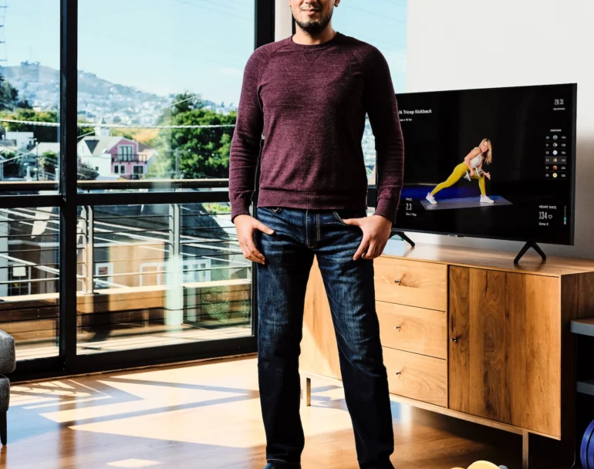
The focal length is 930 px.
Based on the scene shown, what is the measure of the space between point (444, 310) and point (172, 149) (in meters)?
2.00

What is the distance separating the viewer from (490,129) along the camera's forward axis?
325 cm

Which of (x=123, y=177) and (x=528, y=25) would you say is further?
(x=123, y=177)

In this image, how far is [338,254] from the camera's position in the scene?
258 centimetres

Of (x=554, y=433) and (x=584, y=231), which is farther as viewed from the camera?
(x=584, y=231)

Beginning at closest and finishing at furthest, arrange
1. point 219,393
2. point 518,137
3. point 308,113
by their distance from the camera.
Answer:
1. point 308,113
2. point 518,137
3. point 219,393

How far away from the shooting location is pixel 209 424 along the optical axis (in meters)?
3.45

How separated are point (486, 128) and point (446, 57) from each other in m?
0.71

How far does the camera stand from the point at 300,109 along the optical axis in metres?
2.56

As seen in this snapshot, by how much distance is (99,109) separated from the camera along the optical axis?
173 inches

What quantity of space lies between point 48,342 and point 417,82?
6.66ft

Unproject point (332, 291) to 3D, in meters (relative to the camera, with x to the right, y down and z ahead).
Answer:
(0.10, 0.16, 2.63)

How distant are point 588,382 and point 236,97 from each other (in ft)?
8.72

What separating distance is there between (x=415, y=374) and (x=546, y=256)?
64 cm

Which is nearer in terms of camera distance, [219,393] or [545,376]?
[545,376]

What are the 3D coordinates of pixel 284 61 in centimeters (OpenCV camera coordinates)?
(-4, -48, 261)

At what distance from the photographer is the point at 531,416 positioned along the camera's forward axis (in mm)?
2881

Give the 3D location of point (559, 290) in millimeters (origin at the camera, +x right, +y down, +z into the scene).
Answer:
(792, 169, 2789)

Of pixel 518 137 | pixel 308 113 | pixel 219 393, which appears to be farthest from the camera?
pixel 219 393

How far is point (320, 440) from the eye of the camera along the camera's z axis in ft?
10.6

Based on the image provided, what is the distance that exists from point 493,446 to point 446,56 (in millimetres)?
1619

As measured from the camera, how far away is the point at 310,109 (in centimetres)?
255

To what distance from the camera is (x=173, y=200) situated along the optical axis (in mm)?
4634
